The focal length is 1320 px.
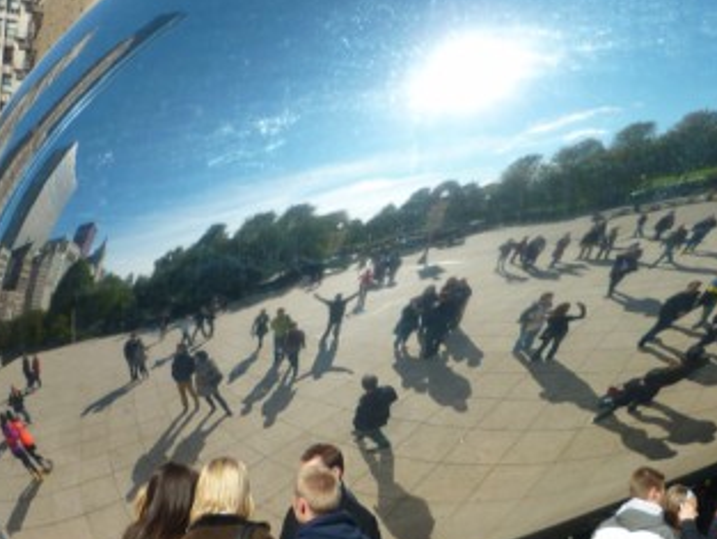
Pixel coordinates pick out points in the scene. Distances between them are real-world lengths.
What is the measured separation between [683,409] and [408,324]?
51.0 inches

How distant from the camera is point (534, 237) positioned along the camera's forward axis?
5.32 m

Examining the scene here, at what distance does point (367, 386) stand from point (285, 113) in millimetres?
1206

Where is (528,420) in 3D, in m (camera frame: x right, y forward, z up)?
(0.71, 5.51, -0.63)

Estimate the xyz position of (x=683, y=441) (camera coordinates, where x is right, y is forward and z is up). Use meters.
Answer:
(1.44, 5.79, -0.76)

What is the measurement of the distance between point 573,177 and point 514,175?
24 cm

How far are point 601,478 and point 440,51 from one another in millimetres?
1999

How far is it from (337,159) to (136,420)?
4.71 feet

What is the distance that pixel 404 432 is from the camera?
5.54 meters

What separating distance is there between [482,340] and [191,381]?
4.11 ft

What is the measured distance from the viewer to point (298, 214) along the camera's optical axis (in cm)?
549

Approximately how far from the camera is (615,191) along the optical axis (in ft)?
17.5

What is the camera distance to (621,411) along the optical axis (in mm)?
5605

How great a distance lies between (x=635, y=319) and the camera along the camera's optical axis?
5.45 m

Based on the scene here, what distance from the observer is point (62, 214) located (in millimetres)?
6048

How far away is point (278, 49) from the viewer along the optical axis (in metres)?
5.78

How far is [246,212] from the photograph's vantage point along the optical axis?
557 cm

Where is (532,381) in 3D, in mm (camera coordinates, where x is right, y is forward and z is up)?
(718, 5441, -464)
